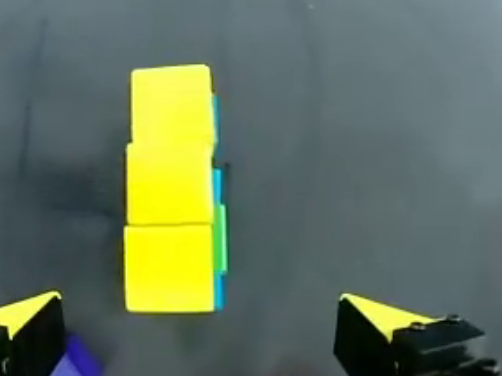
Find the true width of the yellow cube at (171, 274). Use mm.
31 millimeters
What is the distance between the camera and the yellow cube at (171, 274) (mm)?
127 millimeters
